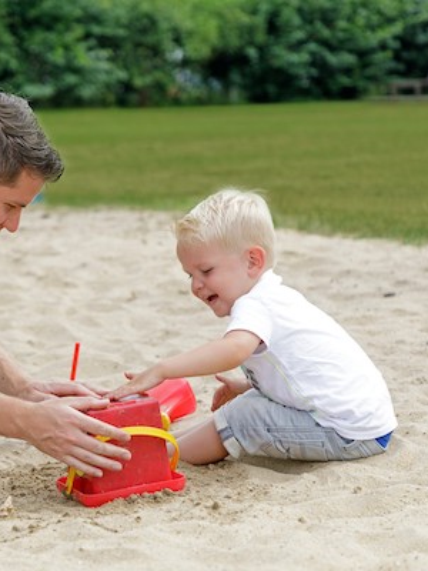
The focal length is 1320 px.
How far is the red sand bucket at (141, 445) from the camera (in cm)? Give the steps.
Endpoints: (56, 481), (178, 457)
Physical size ≈ 32.9 cm
Size in pixels = √((178 - 56)² + (481 - 457)²) = 124 px
Depth = focal length × physical size / size in pixels = 1320 × 32.9 / 124 = 350.2 cm
